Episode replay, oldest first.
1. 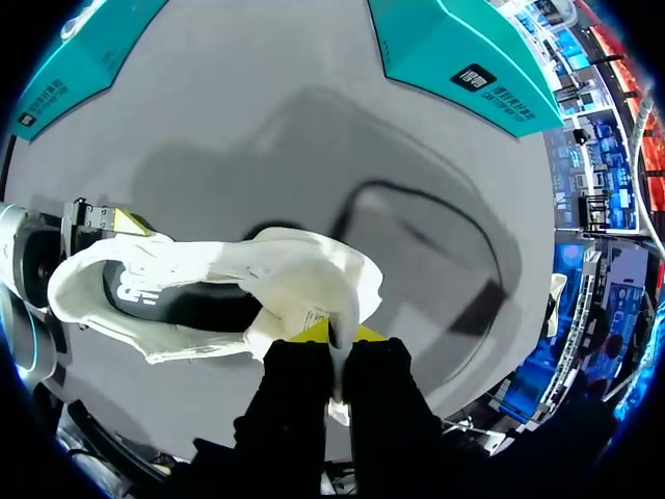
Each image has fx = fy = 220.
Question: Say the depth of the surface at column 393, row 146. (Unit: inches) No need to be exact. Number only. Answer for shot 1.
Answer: 10

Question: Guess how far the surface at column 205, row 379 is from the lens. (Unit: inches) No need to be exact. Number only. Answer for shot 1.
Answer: 7

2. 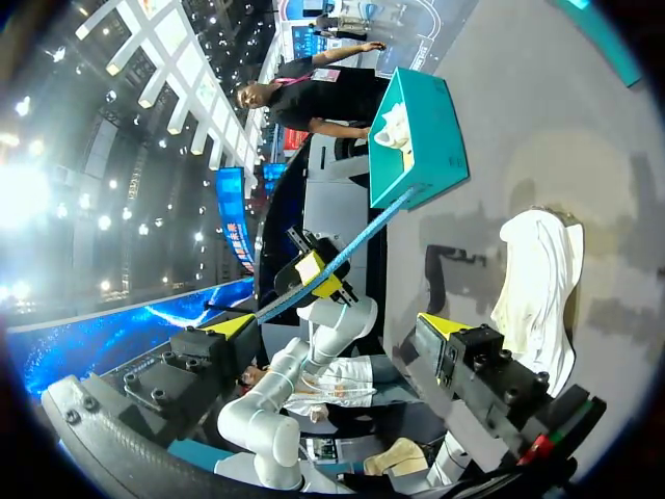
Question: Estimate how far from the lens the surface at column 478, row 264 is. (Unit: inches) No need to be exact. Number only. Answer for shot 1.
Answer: 12

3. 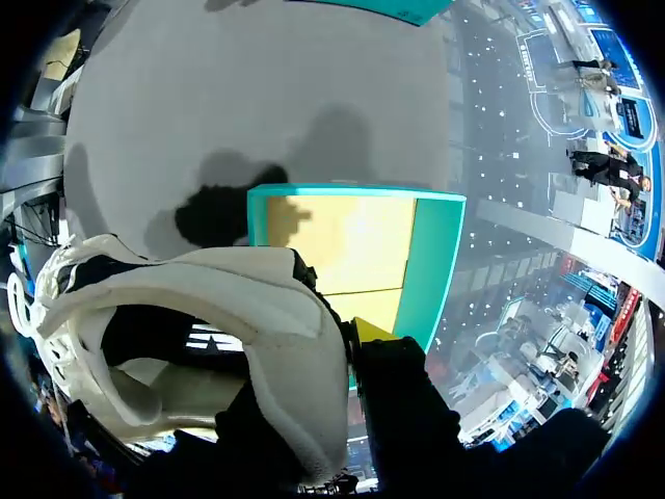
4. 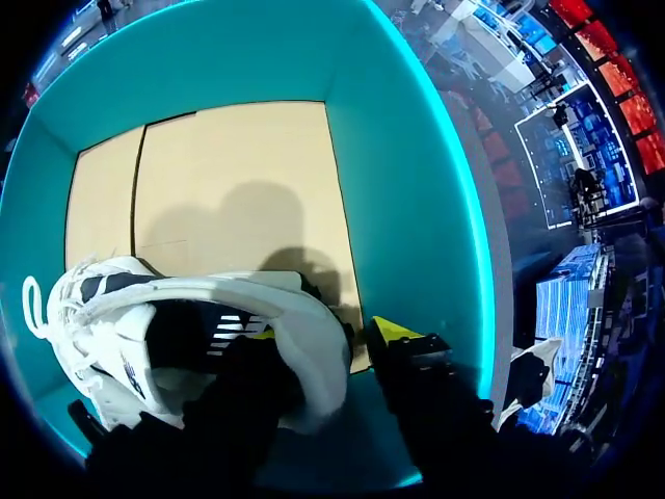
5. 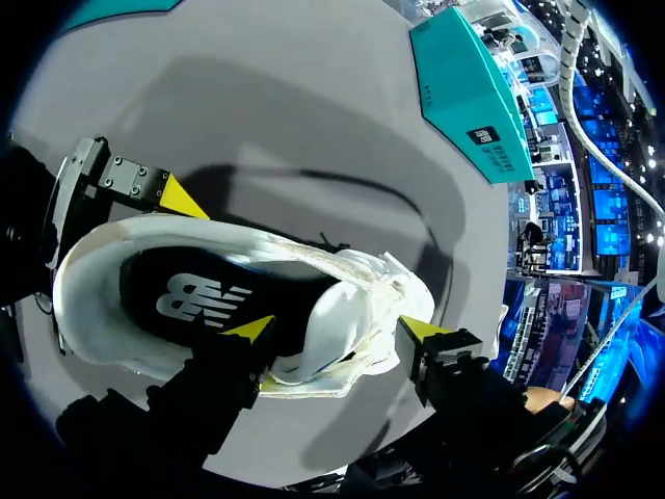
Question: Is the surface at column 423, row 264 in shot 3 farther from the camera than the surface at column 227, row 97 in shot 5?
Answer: yes

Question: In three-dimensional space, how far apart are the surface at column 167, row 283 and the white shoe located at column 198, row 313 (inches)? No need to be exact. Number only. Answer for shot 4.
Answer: 2

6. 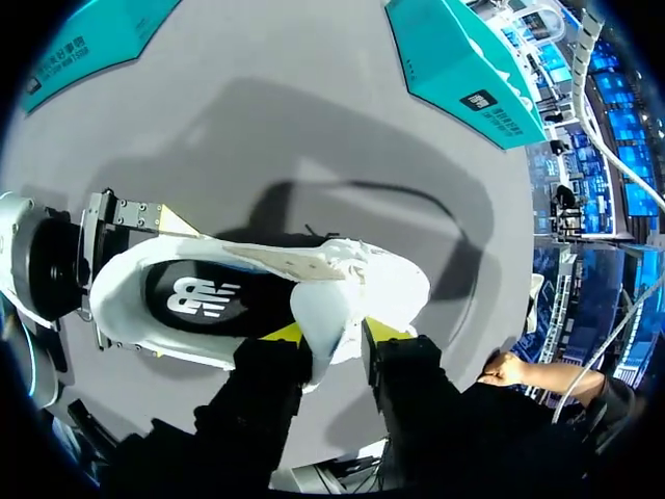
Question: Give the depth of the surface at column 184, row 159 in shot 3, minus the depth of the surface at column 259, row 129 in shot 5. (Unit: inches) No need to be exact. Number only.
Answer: 5

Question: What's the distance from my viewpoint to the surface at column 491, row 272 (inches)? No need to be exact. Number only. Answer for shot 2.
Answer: 13

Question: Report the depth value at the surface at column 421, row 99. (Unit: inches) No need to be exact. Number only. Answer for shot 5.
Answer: 12

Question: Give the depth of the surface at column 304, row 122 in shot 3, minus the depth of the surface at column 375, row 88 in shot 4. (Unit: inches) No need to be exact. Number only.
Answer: 9

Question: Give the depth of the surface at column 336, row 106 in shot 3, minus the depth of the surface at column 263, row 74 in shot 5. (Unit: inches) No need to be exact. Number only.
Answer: 7

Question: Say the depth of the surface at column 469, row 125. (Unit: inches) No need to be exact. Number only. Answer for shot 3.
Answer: 16

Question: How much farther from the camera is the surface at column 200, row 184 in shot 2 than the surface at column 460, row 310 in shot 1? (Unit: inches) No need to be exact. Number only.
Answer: 196

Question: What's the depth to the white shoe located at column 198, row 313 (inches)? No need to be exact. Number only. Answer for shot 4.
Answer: 4

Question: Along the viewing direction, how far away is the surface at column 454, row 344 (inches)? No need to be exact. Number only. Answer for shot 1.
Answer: 11

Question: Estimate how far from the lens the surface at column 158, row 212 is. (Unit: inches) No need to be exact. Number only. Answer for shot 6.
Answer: 5

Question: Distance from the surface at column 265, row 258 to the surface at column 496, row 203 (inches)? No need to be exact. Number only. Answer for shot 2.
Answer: 104

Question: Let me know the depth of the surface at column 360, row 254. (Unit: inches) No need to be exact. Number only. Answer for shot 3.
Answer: 17

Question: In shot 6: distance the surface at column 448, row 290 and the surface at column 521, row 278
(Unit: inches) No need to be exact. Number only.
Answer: 16

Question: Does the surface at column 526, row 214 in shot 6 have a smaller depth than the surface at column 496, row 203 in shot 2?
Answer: no

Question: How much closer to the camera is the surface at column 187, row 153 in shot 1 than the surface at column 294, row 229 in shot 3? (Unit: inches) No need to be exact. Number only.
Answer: 8

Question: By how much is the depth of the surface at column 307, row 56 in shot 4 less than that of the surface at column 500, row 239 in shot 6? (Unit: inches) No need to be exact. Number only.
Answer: 10

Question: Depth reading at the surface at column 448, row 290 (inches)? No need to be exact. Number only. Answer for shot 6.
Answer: 12

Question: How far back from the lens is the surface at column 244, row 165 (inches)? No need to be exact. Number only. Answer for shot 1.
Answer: 8

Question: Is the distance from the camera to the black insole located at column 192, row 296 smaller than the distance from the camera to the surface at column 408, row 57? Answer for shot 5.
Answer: yes

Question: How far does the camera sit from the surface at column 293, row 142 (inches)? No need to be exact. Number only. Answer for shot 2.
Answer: 234

